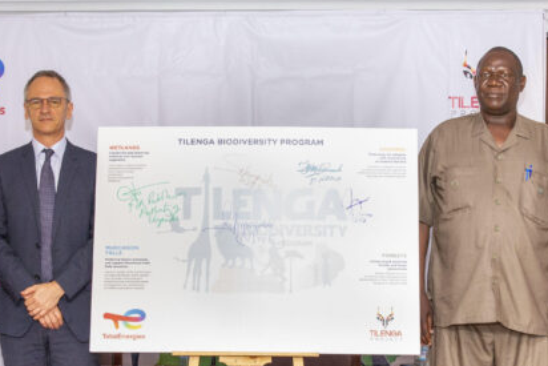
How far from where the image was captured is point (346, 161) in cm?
386

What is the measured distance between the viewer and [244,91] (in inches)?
205

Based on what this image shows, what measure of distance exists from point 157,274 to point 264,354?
488 mm

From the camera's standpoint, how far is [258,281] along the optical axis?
3.78m

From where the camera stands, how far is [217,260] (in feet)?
12.5

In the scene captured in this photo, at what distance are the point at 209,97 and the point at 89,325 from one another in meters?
1.66

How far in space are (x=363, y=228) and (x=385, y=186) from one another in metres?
0.17

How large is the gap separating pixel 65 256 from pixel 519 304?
171cm

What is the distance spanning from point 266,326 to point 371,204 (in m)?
0.60

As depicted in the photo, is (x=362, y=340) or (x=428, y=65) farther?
(x=428, y=65)

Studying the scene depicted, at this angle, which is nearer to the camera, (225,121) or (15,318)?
(15,318)

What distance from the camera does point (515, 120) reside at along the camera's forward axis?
4.00 m

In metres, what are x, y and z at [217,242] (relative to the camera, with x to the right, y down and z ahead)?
(-0.21, 0.22, 3.82)

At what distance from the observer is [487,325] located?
389 centimetres

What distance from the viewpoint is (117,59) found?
17.1ft

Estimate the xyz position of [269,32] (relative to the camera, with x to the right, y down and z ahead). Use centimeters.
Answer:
(-2, -74, 523)

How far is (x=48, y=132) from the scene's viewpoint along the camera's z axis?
157 inches

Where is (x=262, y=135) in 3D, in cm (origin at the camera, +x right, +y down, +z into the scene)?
(-4, -18, 389)

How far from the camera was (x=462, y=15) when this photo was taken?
5177 mm

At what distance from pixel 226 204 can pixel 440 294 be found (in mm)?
895

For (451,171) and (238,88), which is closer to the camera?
(451,171)
